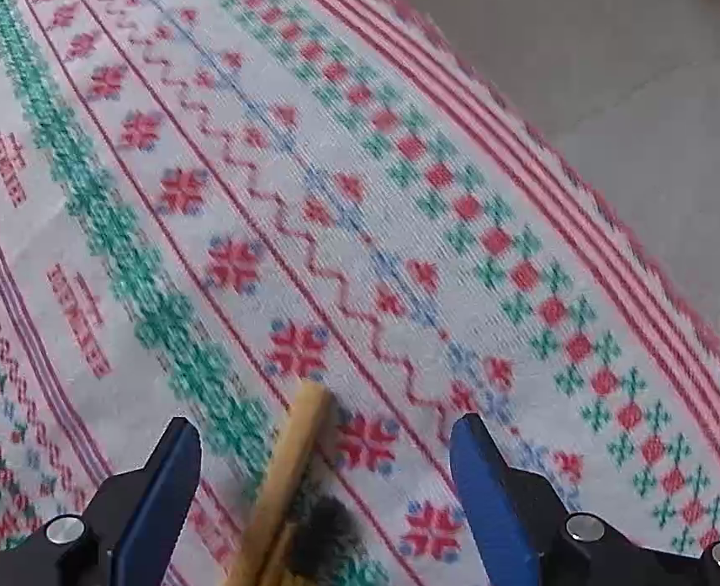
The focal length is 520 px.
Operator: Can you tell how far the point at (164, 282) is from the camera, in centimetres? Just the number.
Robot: 13.7
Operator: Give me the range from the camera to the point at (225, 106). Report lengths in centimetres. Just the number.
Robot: 14.7
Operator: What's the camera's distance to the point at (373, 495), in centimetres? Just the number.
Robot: 12.2
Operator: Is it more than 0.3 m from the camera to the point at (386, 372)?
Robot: No.
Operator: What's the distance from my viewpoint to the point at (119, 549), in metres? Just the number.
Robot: 0.068
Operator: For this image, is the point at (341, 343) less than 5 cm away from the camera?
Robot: No.
